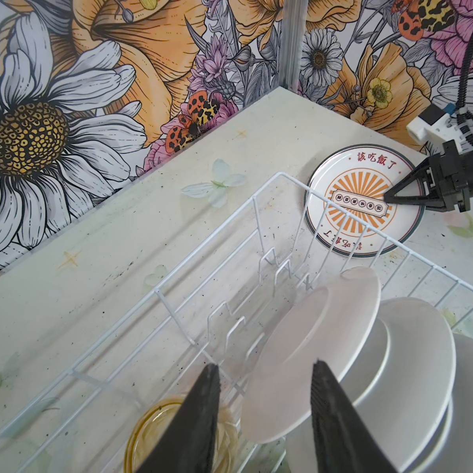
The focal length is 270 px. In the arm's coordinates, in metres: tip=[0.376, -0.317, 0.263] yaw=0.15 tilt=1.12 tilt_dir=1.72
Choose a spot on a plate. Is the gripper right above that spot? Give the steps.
Plate: pixel (324, 329)
Where the gripper would land: (262, 415)
Gap right in the picture ≈ 0.048 m
Gap up in the picture ≈ 0.051 m
Picture right, in the arm's axes = (cos(yaw), sin(yaw)) = (cos(0.15), sin(0.15)) = (0.989, 0.149)
Picture up, in the arm's axes = (-sin(yaw), cos(yaw)) = (-0.149, 0.989)
Move = gap right * picture right + gap up * picture up = 0.048 * (0.989, 0.149) + 0.051 * (-0.149, 0.989) = (0.040, 0.058) m
Target = tip + move = (0.376, -0.317) + (0.040, 0.058) = (0.416, -0.259) m
Distance to move = sqrt(0.040^2 + 0.058^2) = 0.070 m
Lined up (within 0.02 m)? 0.070 >= 0.02, so no
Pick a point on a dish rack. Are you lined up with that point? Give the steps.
Dish rack: pixel (209, 316)
Where the gripper would land: (262, 415)
Gap right in the picture ≈ -0.069 m
Gap up in the picture ≈ 0.110 m
Picture right, in the arm's axes = (cos(yaw), sin(yaw)) = (cos(0.15), sin(0.15)) = (0.989, 0.149)
Picture up, in the arm's axes = (-sin(yaw), cos(yaw)) = (-0.149, 0.989)
Move = gap right * picture right + gap up * picture up = -0.069 * (0.989, 0.149) + 0.110 * (-0.149, 0.989) = (-0.085, 0.099) m
Target = tip + move = (0.376, -0.317) + (-0.085, 0.099) = (0.291, -0.218) m
Distance to move = sqrt((-0.085)^2 + 0.099^2) = 0.130 m
Lined up (within 0.02 m)? 0.130 >= 0.02, so no
